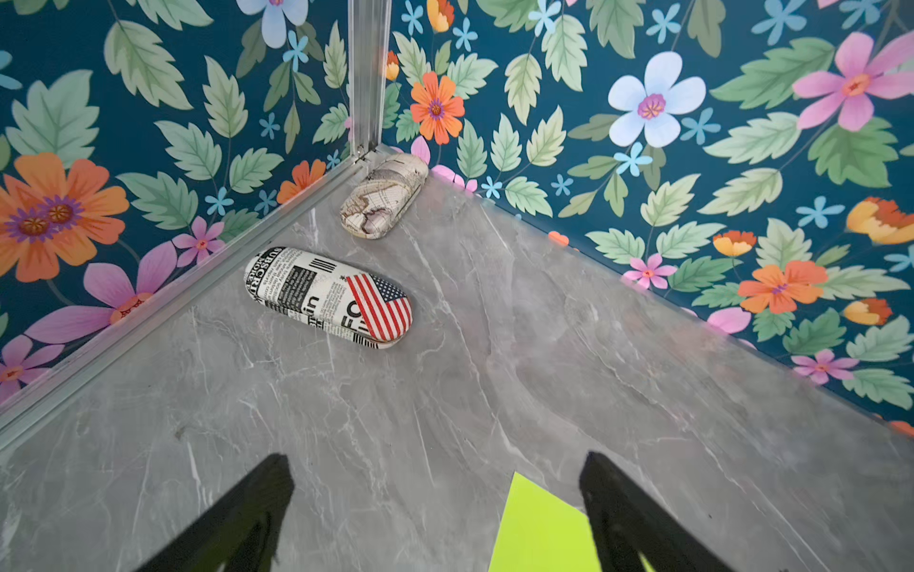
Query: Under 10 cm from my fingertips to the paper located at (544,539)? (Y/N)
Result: N
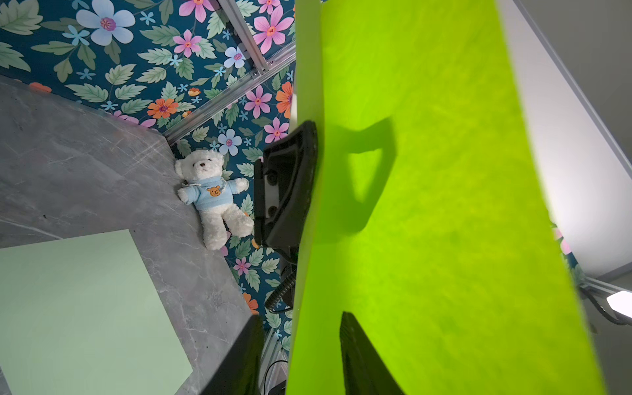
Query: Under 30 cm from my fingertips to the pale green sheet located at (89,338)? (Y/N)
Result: N
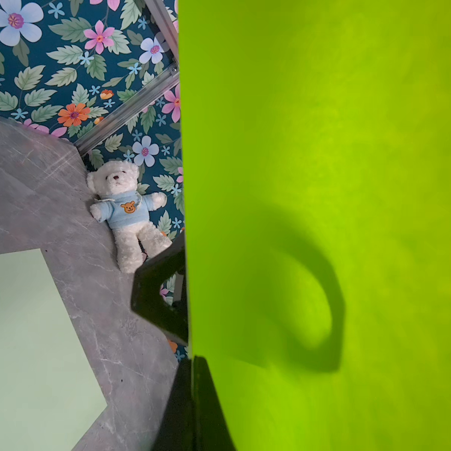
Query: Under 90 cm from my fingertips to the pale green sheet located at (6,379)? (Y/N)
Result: Y
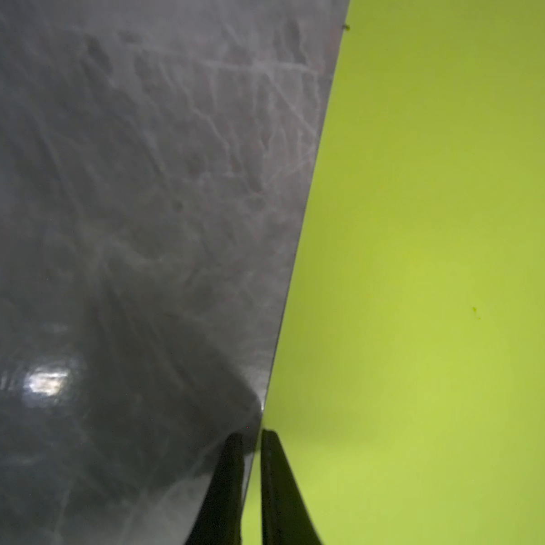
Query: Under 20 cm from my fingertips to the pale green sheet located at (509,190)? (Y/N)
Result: Y
